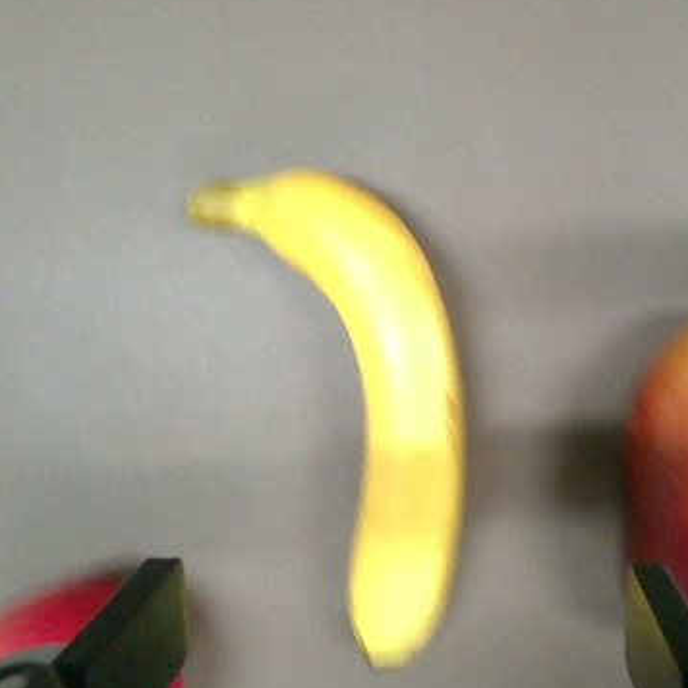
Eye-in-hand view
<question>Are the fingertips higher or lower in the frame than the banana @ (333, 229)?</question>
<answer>lower</answer>
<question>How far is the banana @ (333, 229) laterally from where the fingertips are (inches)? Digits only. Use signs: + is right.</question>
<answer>-1.2</answer>
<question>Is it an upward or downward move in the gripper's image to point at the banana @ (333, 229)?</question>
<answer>up</answer>
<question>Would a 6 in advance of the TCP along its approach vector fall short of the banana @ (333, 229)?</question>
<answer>nope</answer>
